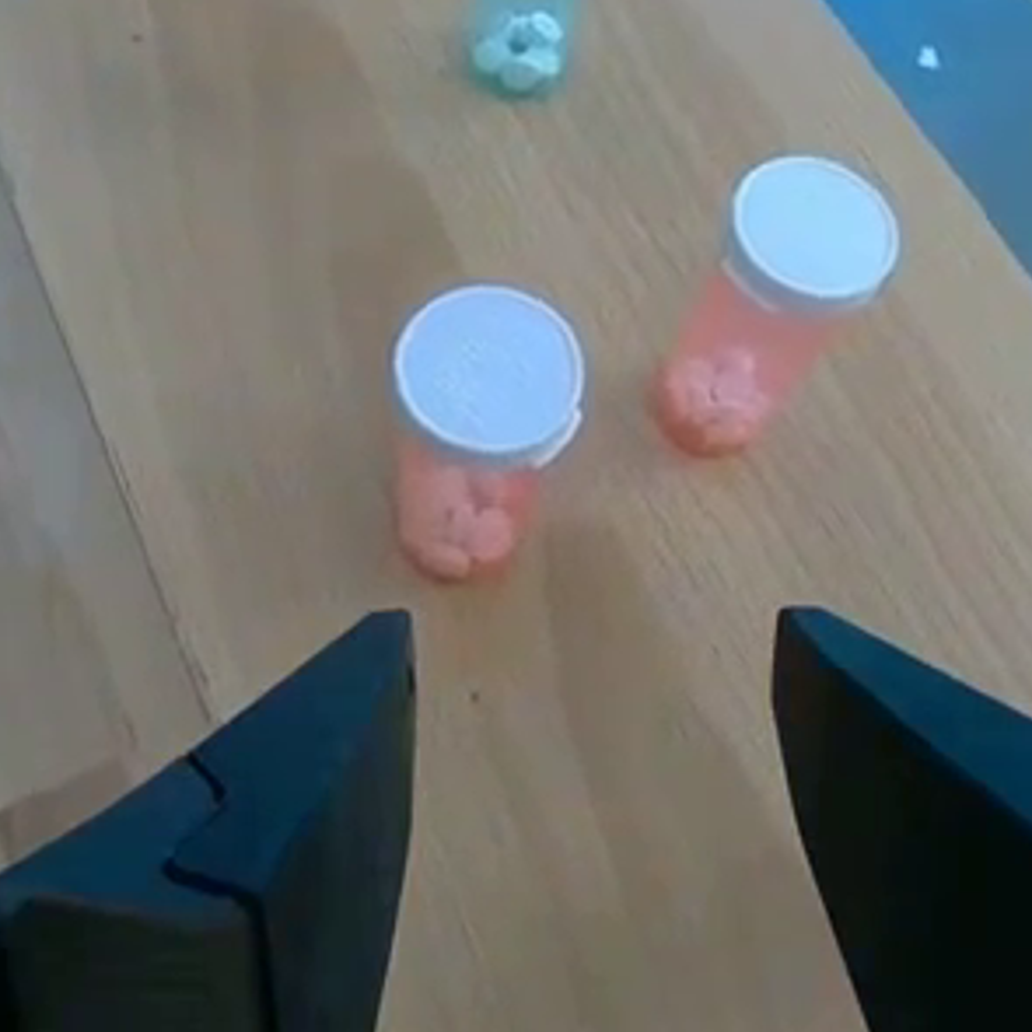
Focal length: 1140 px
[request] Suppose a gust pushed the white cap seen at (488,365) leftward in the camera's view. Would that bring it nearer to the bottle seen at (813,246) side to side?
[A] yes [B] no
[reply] B
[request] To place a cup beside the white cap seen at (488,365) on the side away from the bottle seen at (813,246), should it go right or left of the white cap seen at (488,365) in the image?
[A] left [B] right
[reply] A
